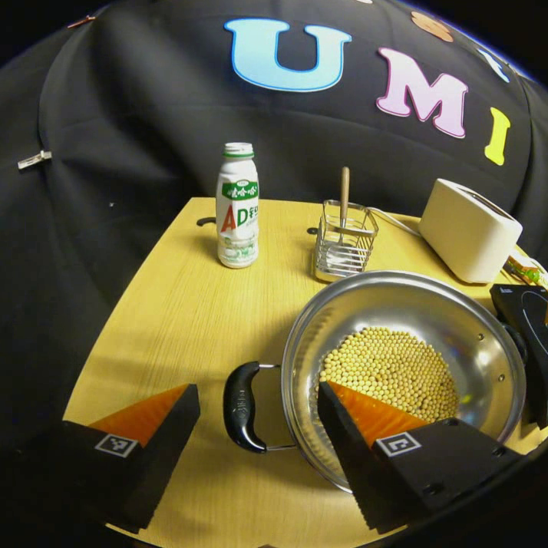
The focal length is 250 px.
Vertical direction of the white toaster @ 453,209 from the wide steel pot @ 402,301 in the frame: up
The wide steel pot @ 402,301 is the target; the vertical direction the white bottle @ 239,173 needs to travel in the image is down.
from the camera's view, the wide steel pot @ 402,301 is, relative to the white bottle @ 239,173, on the right.
The horizontal direction the white bottle @ 239,173 must move in the image to reach the white toaster @ 453,209 is right.
